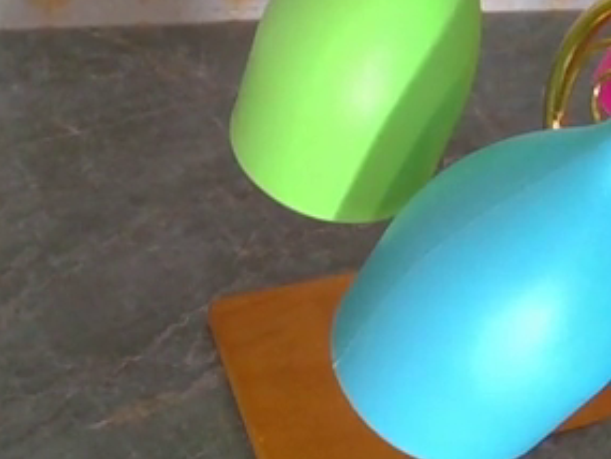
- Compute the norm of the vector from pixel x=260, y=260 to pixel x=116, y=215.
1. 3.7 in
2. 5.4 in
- 1
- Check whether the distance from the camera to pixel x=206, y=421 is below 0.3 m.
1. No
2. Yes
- 1
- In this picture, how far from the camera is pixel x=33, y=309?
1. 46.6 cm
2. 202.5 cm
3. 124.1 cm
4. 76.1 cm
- 1
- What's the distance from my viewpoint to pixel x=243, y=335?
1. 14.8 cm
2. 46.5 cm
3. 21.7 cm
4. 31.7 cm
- 2
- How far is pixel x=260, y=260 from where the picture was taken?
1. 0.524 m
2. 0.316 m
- 1
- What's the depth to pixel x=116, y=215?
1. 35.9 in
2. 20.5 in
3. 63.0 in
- 2
